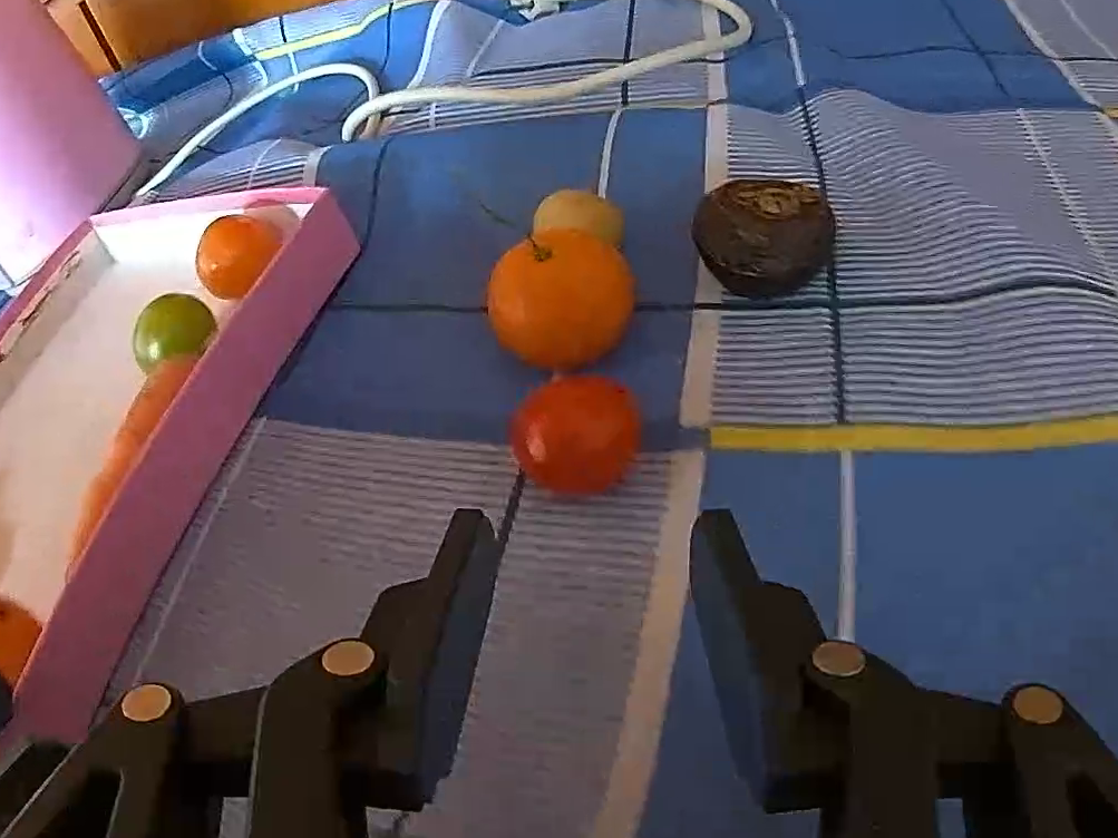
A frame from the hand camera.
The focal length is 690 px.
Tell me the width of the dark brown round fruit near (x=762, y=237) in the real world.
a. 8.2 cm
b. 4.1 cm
b.

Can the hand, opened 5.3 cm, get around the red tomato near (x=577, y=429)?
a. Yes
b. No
a.

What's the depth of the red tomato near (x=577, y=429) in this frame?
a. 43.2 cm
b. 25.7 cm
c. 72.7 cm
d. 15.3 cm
d.

